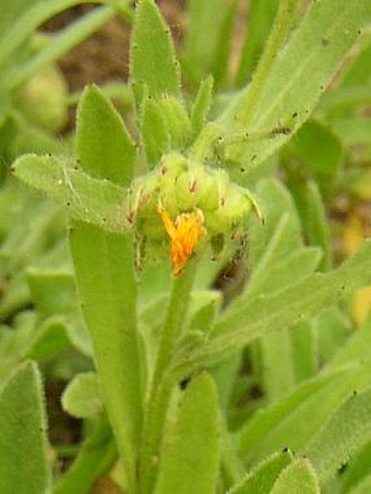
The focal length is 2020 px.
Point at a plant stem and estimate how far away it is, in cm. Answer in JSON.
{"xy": [162, 383], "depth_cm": 24.6}
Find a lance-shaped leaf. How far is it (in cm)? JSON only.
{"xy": [111, 328], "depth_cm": 24.8}
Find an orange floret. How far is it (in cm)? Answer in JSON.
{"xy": [182, 236], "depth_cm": 21.0}
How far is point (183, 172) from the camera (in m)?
0.21
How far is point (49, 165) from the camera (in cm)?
22.3
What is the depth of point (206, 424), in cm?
24.4
